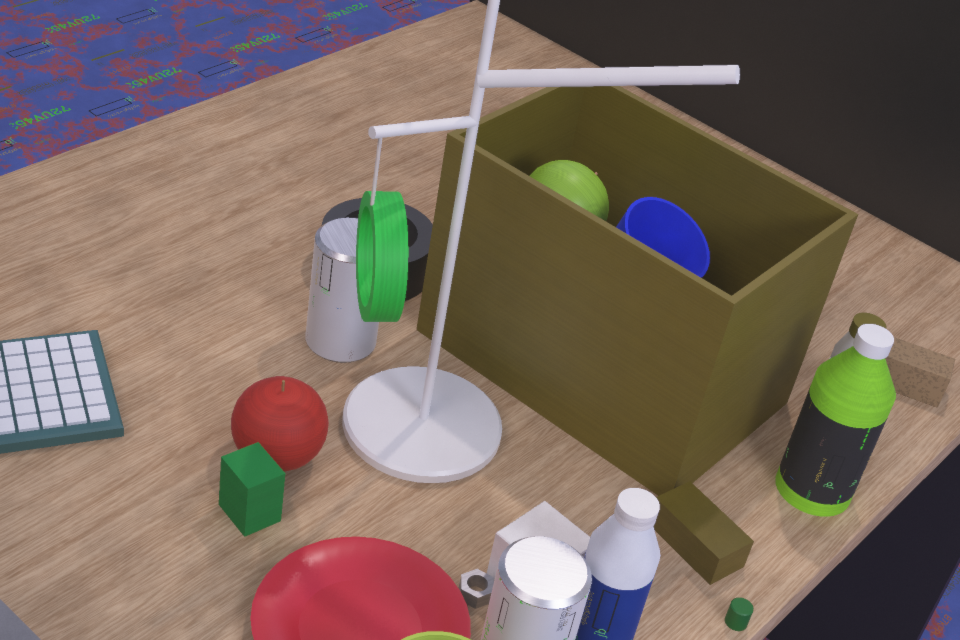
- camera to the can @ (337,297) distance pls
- 1.28 metres
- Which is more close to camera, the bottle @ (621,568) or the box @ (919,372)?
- the bottle
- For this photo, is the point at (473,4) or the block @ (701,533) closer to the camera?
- the block @ (701,533)
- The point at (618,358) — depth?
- 1.22 metres
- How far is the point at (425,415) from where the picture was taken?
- 1.26 metres
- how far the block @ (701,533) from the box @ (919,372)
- 0.35 metres
